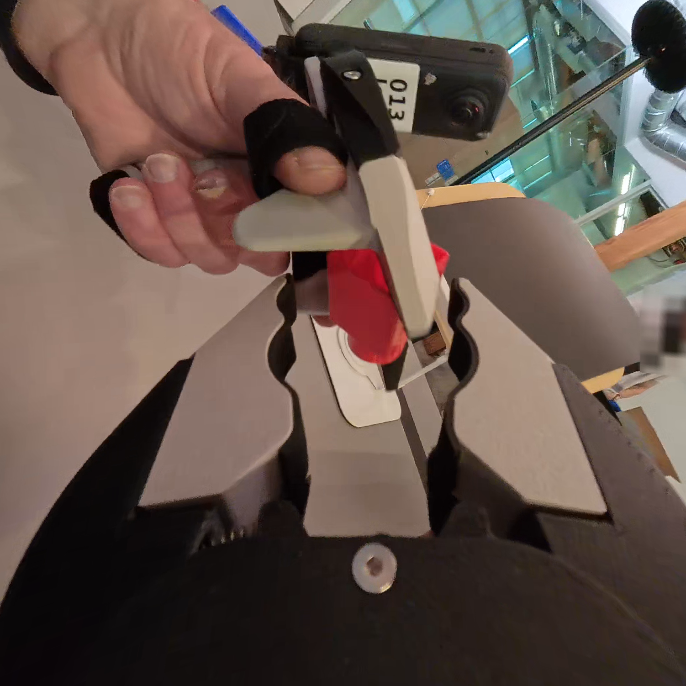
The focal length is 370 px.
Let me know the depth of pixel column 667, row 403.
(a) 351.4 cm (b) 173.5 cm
(a) 351.4 cm
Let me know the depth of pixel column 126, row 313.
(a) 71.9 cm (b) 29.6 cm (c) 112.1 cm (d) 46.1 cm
(b) 29.6 cm
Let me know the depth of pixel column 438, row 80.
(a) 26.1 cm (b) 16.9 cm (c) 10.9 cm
(b) 16.9 cm
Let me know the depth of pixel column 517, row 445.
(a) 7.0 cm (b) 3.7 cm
(a) 7.0 cm
